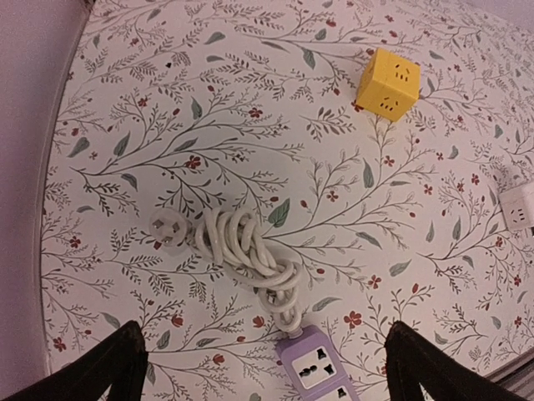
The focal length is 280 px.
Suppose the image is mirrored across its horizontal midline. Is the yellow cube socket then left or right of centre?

Right

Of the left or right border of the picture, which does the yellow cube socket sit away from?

Left

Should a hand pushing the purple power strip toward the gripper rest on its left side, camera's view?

No

